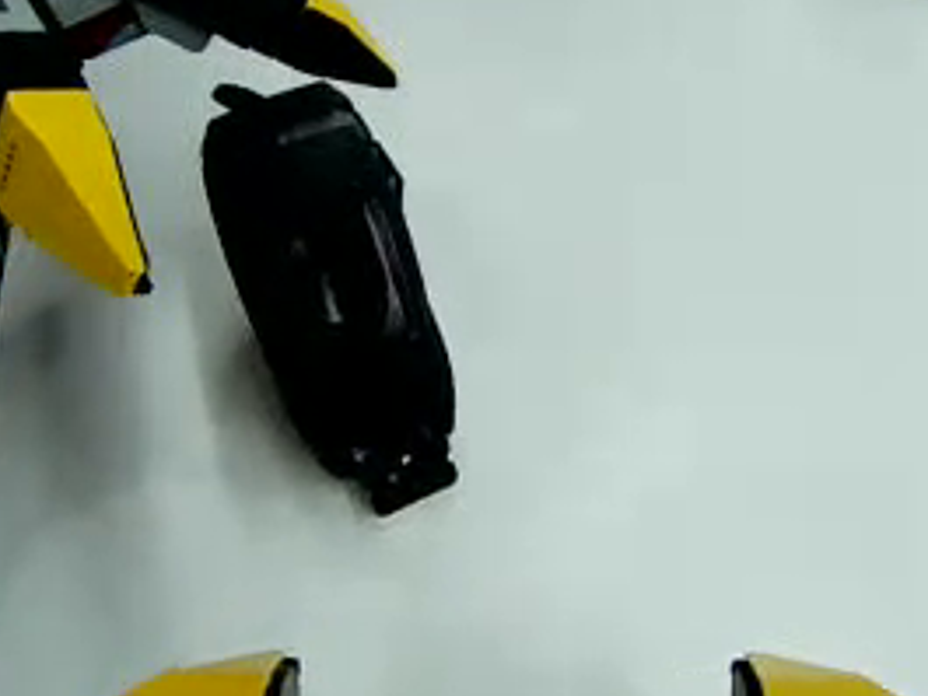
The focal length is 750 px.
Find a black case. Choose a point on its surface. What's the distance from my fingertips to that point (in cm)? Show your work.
Where the fingertips would meet: pixel (513, 658), depth ~ 12.5 cm
Black case: pixel (302, 190), depth ~ 16.3 cm
Ahead = object depth - fingertip depth = 16.3 - 12.5 = 3.8 cm
Right of the fingertips ~ -4.6 cm
Down from the fingertips ~ -9.1 cm
Total distance = sqrt(ahead**2 + right**2 + down**2) = sqrt(3.8**2 + (-4.6)**2 + (-9.1)**2) = 10.9 cm
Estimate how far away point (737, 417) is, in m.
0.200
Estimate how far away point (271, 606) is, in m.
0.173
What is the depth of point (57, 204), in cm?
12.6
